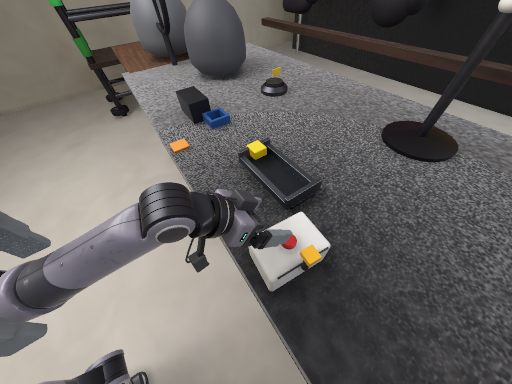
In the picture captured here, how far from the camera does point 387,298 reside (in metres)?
0.426

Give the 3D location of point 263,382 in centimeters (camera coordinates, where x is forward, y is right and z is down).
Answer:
(90.3, 3.6, 90.8)

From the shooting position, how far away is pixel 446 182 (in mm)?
628

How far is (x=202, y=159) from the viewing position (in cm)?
76.2

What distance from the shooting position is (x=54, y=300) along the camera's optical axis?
23.4 cm

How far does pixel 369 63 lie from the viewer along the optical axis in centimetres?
312.5

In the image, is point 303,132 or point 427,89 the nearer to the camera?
point 303,132

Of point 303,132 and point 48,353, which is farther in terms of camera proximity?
point 48,353

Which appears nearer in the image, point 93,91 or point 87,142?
point 87,142

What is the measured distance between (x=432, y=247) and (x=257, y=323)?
92.6 centimetres

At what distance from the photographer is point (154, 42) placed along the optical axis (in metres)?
1.471

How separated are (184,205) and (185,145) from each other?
657 mm

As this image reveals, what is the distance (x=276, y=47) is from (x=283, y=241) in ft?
17.326

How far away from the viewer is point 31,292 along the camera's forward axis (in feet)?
0.729

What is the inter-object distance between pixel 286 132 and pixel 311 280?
0.624 metres

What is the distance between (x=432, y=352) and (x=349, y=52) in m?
4.218

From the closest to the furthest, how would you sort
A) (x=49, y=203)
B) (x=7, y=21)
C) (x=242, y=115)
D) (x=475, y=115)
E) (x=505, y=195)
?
(x=505, y=195)
(x=242, y=115)
(x=49, y=203)
(x=475, y=115)
(x=7, y=21)

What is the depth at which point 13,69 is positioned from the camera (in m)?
2.633

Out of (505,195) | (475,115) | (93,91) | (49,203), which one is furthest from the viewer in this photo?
(93,91)

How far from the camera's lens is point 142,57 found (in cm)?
169.3

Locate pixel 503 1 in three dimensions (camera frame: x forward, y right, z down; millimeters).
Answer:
(463, 604, -465)

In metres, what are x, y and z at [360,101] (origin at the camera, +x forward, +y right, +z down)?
(1.001, 0.552, -0.478)

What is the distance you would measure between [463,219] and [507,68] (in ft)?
1.919
